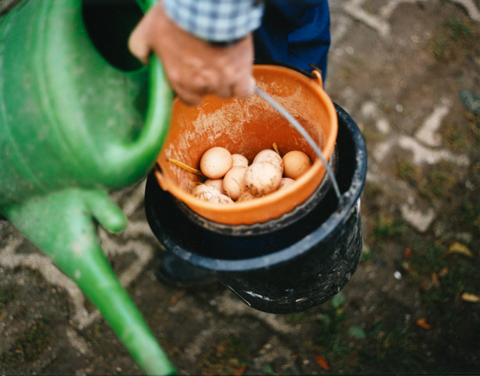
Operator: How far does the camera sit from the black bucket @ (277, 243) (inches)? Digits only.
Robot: 28.7
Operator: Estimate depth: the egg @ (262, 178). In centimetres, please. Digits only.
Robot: 73.8
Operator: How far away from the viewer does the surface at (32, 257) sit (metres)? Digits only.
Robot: 1.034
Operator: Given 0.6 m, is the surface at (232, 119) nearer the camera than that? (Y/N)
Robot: N
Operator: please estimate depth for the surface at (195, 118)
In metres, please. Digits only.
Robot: 0.791
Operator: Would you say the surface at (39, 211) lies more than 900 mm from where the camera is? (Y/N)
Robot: N
